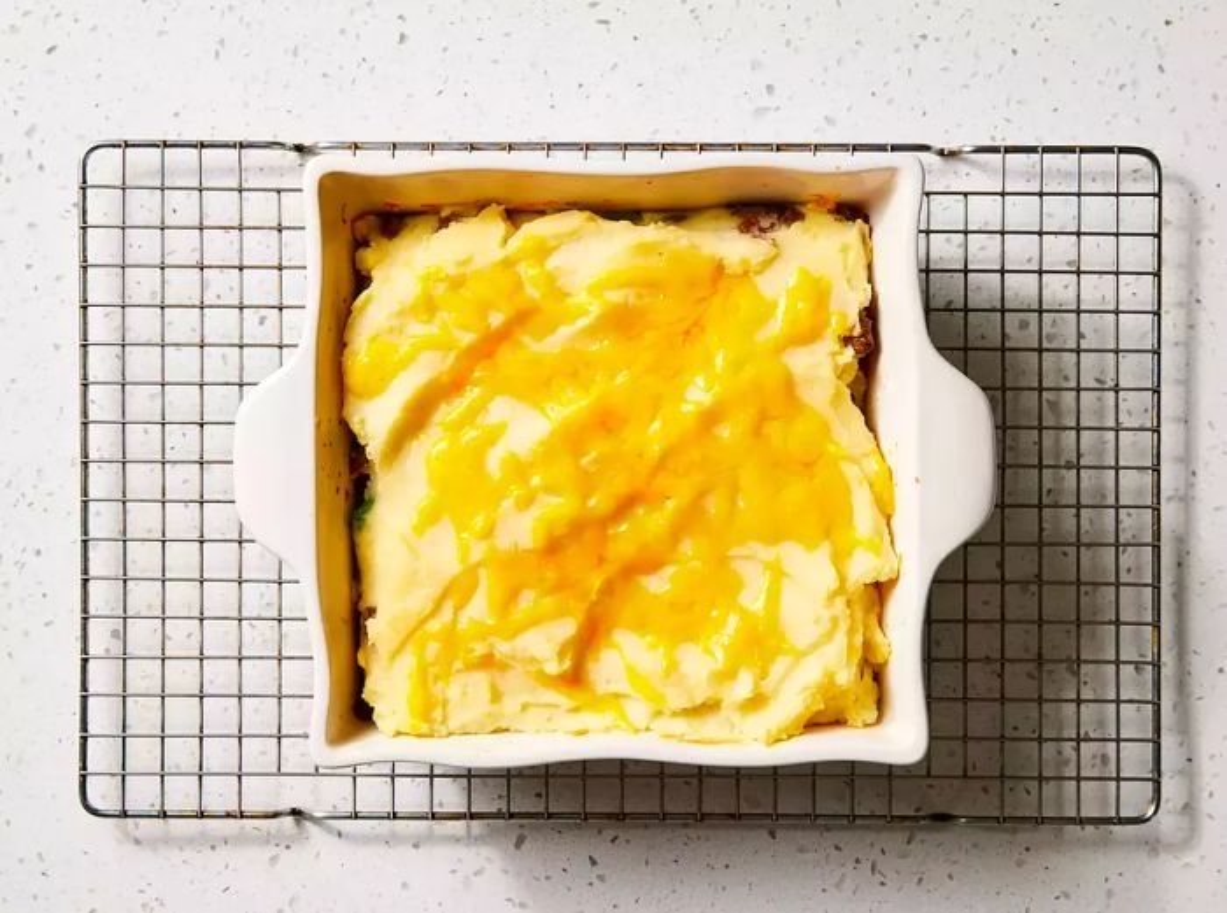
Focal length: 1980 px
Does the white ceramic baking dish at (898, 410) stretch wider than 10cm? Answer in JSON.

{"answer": true}

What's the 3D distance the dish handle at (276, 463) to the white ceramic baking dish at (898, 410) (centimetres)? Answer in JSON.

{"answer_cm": 22.8}

